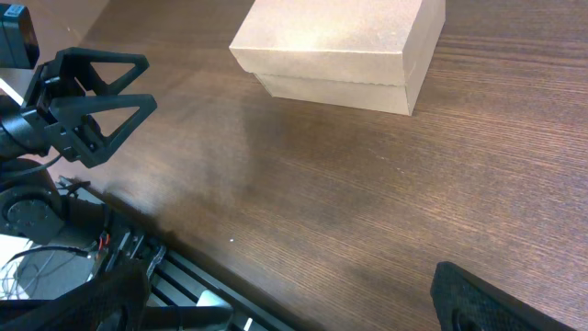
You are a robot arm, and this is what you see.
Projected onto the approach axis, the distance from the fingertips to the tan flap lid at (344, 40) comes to 22.0 cm.
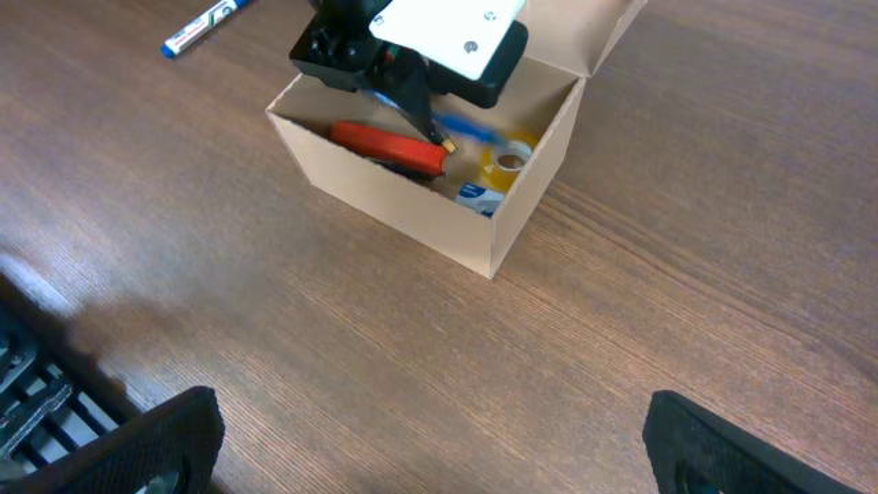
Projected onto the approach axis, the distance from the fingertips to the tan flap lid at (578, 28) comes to 31.3 cm.
